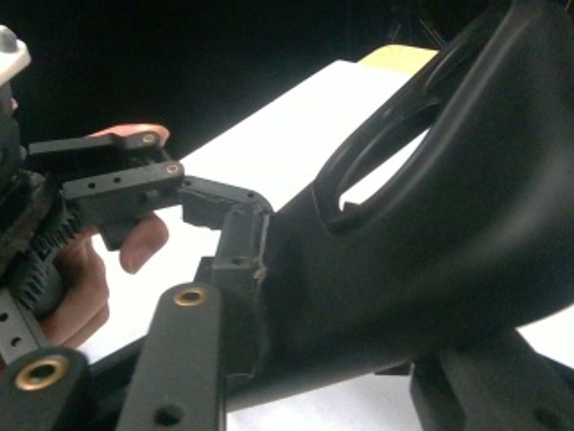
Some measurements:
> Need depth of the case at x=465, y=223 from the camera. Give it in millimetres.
about 63 mm
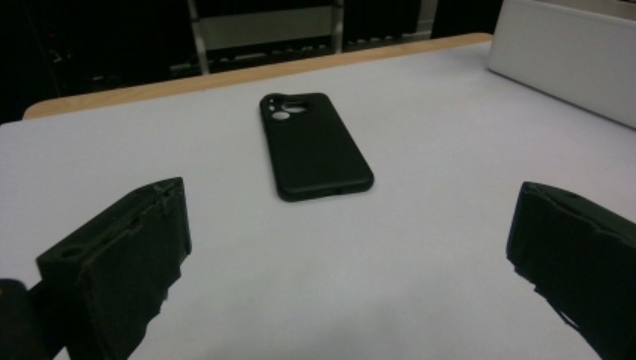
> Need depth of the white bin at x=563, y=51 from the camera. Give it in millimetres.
about 367 mm
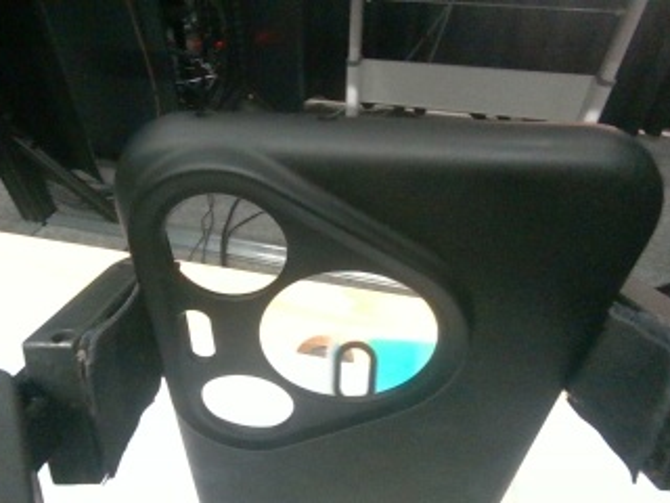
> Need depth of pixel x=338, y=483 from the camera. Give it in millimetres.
about 92 mm
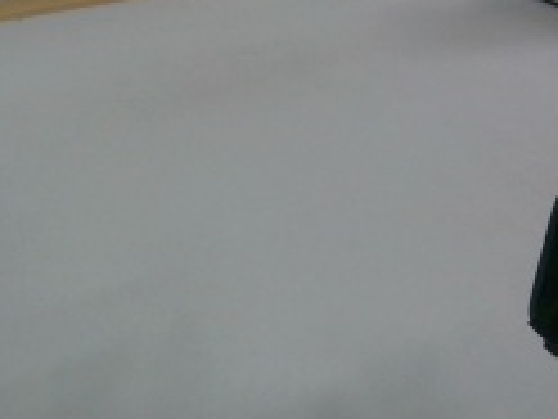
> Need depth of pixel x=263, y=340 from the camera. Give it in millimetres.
about 195 mm
